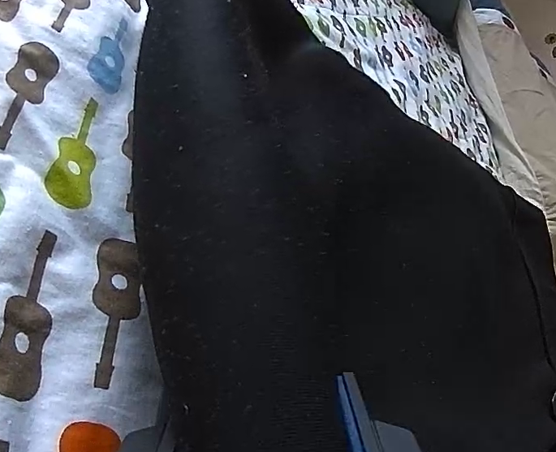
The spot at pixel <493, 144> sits 69.1 cm from the camera.
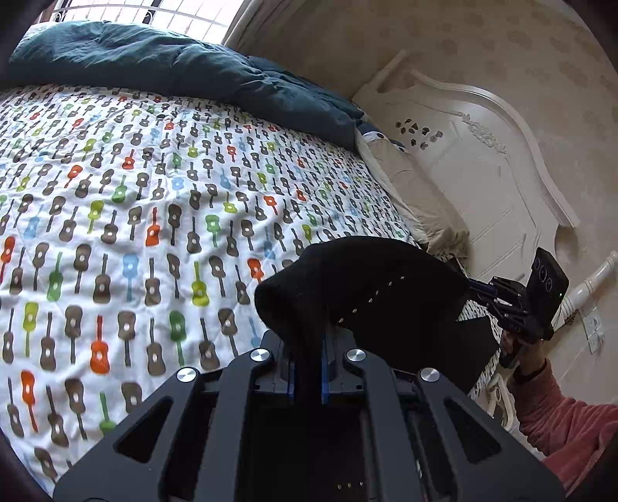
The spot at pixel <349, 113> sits 80.4 cm from the camera.
